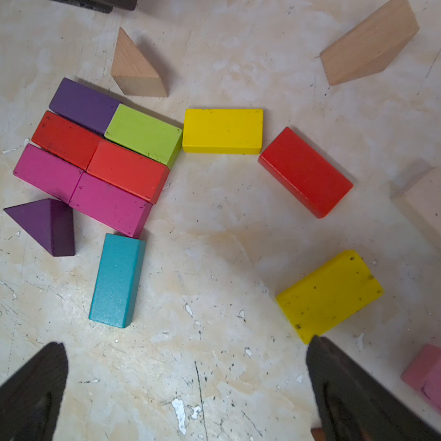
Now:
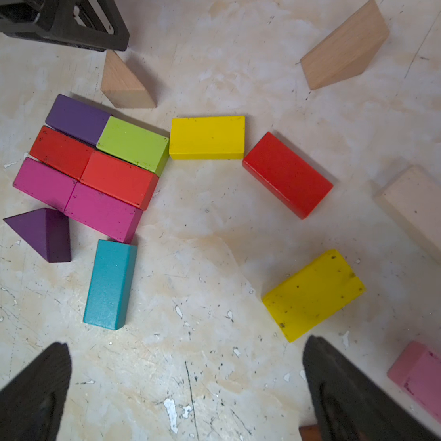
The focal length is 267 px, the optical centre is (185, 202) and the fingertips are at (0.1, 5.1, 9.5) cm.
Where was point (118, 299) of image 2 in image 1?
[126, 296]
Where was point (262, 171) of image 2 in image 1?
[279, 168]
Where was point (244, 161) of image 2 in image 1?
[261, 156]
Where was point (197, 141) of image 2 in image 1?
[213, 134]
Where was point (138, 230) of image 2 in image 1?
[146, 225]
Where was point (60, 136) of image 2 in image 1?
[64, 122]
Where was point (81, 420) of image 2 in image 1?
[84, 420]
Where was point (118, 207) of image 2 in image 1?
[127, 200]
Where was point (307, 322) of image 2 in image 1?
[324, 324]
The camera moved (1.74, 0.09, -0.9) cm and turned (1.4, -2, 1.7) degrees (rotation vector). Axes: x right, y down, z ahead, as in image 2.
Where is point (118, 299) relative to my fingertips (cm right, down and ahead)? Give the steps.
Match in image 1: (126, 296)
Lens distortion: small
Corrected for the turn = (126, 296) rotated by (-1.4, 2, -1.7) degrees = (138, 304)
Parallax in x = 138 − 118 = 20 px
Pixels from centre = 138 − 185 = -47 px
Depth = (focal length × move right − pixels from centre × move ahead) / parallax = (267 × 1.74 − (-47) × (-0.9)) / 20 = (464.58 − 42.3) / 20 = 422.28 / 20 = 21.1 cm
Right of the camera ≈ -5.3 cm
Down from the camera ≈ 7.1 cm
From the fingertips = (right, down, depth) − fingertips = (-5.3, 7.1, 21.1) − (0.1, 5.1, 9.5) = (-5.4, 2.0, 11.6) cm
Between the fingers? no
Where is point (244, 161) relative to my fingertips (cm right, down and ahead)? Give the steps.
Match in image 1: (261, 156)
Lens distortion: small
Corrected for the turn = (261, 156) rotated by (-1.4, 2, -1.7) degrees = (270, 160)
Parallax in x = 270 − 244 = 26 px
Pixels from centre = 270 − 185 = 85 px
Depth = (focal length × move right − pixels from centre × move ahead) / parallax = (267 × 1.74 − 85 × (-0.9)) / 26 = (464.58 − (-76.5)) / 26 = 541.08 / 26 = 20.8 cm
Right of the camera ≈ 4.6 cm
Down from the camera ≈ -3.0 cm
From the fingertips = (right, down, depth) − fingertips = (4.6, -3.0, 20.8) − (0.1, 5.1, 9.5) = (4.5, -8.1, 11.3) cm
Between the fingers? no
